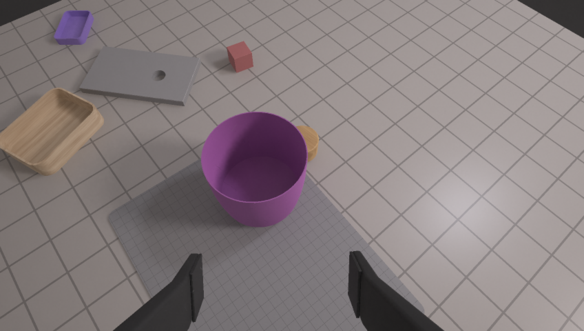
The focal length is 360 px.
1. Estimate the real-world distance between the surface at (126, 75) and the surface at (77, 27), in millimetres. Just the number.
174
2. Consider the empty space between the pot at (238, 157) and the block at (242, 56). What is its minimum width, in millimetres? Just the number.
168
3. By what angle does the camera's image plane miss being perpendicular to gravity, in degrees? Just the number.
29
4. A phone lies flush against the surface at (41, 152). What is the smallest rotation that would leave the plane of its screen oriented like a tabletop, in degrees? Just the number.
0
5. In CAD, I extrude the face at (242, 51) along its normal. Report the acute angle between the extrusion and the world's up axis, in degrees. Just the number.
1
